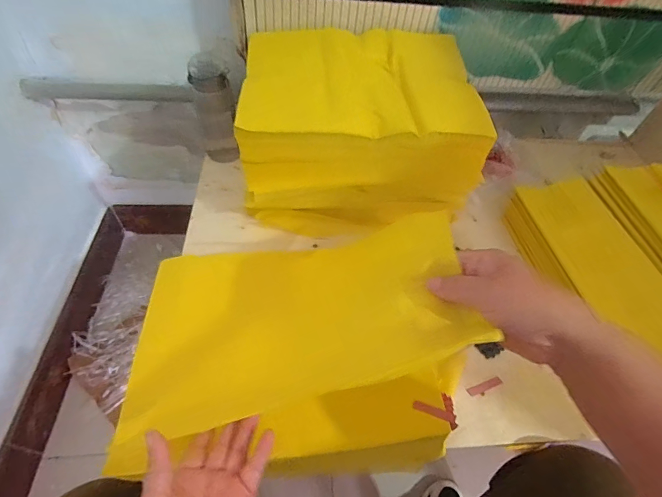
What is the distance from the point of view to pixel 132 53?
2.468ft

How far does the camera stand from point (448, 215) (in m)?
0.640

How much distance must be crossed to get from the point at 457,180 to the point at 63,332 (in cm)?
91.3

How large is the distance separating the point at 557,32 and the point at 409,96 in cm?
39.2

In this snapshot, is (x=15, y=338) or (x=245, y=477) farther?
(x=15, y=338)

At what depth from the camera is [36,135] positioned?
76.7 cm

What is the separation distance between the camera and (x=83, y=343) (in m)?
0.875

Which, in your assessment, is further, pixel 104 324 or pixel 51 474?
pixel 104 324

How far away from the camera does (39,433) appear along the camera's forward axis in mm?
746

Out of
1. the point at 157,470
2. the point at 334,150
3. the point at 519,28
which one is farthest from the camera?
the point at 519,28

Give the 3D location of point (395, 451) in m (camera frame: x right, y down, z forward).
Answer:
(0.072, 0.225, 0.400)

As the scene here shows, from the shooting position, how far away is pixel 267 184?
54.3cm

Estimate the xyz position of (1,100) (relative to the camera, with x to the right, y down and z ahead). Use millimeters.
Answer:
(-618, -278, 675)

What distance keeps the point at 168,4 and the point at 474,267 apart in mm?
757

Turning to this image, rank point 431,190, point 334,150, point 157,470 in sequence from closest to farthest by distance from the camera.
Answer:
point 157,470, point 334,150, point 431,190

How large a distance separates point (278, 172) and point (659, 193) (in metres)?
0.597

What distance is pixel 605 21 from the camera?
67.5 cm

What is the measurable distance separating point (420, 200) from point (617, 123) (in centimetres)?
72.8

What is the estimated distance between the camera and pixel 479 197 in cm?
67.7

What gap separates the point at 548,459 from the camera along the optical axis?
437mm

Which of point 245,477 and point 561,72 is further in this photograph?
point 561,72

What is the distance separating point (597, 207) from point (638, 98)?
49.6 cm

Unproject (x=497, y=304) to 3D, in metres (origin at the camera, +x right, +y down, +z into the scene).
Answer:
(0.119, 0.040, 0.257)
